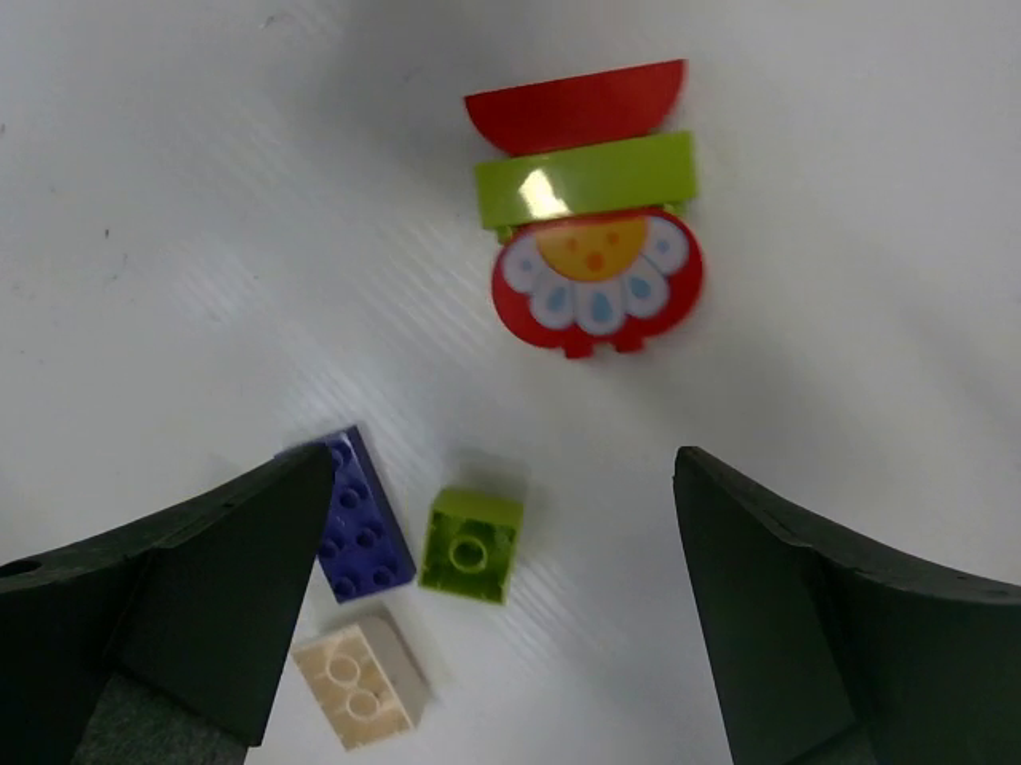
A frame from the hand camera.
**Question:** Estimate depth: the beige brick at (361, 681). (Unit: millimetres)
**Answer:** 232 mm.

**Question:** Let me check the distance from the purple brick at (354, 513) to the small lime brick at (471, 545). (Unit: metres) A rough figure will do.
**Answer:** 0.05 m.

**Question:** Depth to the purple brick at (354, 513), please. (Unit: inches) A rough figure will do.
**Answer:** 9 in.

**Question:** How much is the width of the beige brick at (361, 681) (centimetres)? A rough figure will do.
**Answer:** 4 cm.

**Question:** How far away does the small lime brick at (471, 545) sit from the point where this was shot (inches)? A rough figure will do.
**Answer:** 9 in.

